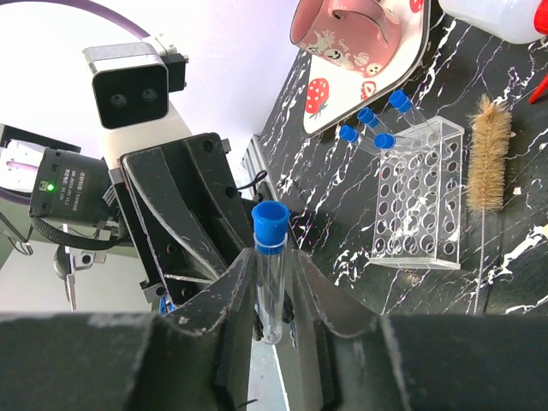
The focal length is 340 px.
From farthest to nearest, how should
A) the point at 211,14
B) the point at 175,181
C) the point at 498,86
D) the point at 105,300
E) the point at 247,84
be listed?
the point at 105,300 → the point at 247,84 → the point at 211,14 → the point at 498,86 → the point at 175,181

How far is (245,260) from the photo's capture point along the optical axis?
12.2cm

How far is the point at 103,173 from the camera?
0.254m

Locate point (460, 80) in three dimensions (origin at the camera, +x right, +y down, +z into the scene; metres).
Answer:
(0.180, -0.127, 0.327)

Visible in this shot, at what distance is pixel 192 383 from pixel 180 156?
167 mm

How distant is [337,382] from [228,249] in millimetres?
140

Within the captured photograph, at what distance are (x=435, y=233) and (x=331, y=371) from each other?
28.5 centimetres

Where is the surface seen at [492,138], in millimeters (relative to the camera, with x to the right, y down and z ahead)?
(171, -56, 263)

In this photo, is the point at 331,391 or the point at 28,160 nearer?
the point at 331,391

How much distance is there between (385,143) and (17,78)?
29.53 inches

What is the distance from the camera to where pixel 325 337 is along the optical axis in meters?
0.063

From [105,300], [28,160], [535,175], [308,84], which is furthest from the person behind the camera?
[105,300]

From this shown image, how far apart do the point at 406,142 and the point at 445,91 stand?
0.079 meters

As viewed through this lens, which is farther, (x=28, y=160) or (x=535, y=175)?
(x=28, y=160)

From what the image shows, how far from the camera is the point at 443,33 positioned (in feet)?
1.179

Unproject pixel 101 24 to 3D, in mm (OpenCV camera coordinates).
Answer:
(-333, -350, 627)

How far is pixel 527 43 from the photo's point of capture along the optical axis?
0.901ft

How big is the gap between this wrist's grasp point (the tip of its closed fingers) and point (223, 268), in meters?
0.036

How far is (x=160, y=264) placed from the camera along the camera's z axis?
20.0 cm

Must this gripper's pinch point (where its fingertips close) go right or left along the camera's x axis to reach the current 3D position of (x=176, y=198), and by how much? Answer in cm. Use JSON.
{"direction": "left", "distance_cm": 5.4}

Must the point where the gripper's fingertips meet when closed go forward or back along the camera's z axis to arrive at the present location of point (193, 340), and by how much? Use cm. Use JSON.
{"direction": "back", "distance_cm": 10.0}

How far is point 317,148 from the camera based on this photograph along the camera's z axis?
0.558 metres

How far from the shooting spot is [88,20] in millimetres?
620

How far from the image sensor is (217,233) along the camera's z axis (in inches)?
7.86

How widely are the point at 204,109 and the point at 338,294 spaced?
0.788 m

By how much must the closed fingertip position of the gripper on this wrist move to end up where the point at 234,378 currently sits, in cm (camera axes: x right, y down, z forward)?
(-1.0, 2.6, -6.0)

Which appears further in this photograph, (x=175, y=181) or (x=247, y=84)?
(x=247, y=84)
